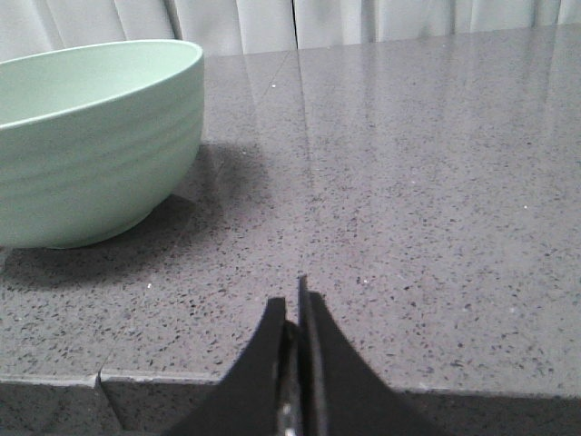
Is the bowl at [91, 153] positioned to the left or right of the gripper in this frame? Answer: left
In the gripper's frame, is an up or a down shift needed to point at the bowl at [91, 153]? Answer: up
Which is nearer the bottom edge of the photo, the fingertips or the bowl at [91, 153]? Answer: the fingertips
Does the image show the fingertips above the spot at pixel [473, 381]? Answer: yes
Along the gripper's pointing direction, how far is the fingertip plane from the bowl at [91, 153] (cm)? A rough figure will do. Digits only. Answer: 11
